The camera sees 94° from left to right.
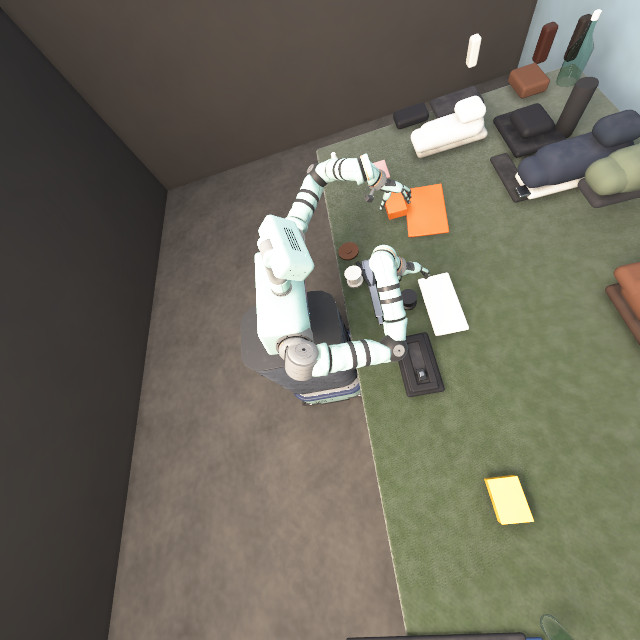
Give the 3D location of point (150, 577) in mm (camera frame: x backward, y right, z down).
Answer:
(-1785, -1028, 1562)

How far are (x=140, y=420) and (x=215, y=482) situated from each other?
80.9 cm

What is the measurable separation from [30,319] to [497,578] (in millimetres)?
2457

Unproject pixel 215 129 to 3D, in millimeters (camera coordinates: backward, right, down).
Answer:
(-2777, -986, -1797)

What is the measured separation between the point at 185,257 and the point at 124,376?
119.2 centimetres

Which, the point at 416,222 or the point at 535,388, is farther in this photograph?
the point at 416,222

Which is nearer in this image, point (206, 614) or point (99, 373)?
point (206, 614)

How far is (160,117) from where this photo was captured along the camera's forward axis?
103.40 inches

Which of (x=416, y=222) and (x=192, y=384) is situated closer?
(x=416, y=222)

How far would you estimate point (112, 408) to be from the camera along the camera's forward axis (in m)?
2.062

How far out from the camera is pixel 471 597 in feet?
2.826

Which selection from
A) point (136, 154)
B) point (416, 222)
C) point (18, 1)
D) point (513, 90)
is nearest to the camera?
point (416, 222)

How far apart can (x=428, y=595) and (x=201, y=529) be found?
148.5 centimetres

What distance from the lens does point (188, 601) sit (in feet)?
5.530

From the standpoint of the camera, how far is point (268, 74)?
2.441 metres

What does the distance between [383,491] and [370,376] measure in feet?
1.321

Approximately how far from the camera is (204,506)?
1.867 metres

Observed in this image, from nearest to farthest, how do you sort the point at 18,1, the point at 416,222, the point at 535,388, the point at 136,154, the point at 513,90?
the point at 535,388, the point at 416,222, the point at 513,90, the point at 18,1, the point at 136,154

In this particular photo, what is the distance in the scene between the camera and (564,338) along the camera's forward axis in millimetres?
1063

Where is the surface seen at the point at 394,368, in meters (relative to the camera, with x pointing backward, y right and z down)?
(-1.174, 0.297, 0.193)

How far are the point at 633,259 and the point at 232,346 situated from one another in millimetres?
2238

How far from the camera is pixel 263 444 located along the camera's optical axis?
6.318 ft

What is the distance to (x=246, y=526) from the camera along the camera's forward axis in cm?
176.1
